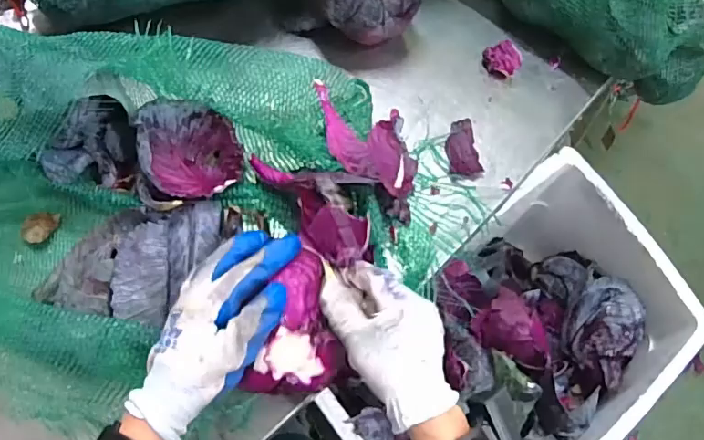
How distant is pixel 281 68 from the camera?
22.94 inches

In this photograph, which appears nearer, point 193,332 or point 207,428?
point 193,332

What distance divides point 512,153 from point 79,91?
19.16 inches

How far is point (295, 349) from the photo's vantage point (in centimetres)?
41.0

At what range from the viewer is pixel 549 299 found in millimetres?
925

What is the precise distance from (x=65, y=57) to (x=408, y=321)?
1.452ft

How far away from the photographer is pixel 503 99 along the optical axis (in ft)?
2.227

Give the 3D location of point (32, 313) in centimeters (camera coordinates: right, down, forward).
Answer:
(-29.9, 8.8, 45.9)

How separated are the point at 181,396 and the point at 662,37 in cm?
69.0

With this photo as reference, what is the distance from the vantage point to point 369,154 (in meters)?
0.593

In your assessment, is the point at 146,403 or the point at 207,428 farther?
the point at 207,428

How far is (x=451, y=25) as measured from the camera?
0.736m

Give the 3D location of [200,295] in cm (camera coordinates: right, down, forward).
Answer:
(-11.1, 5.5, 39.8)

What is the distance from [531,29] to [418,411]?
58.8cm

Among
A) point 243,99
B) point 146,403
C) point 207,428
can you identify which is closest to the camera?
point 146,403

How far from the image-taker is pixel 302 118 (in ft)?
1.928

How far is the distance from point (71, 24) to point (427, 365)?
63.9cm

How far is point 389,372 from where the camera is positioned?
0.383 m

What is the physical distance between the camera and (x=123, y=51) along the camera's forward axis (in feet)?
1.749

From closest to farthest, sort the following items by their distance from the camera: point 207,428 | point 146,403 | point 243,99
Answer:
1. point 146,403
2. point 207,428
3. point 243,99

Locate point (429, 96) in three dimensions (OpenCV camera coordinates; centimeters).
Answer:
(9.5, -15.0, 67.0)

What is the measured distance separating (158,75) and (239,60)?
0.086m
